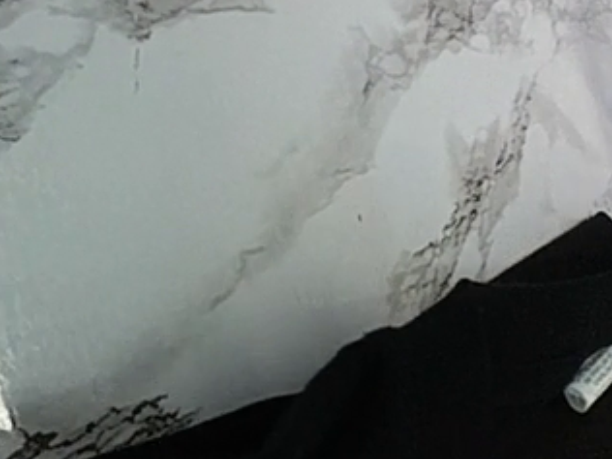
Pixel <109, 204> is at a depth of 15.5 cm.
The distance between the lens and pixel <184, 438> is 15.6 cm.
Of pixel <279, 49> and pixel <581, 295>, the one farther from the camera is pixel <581, 295>.
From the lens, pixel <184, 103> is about 17.1 cm away.
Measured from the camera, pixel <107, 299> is 15.1 cm away.
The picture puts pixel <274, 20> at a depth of 19.3 cm.
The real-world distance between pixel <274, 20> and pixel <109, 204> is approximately 7.9 cm.
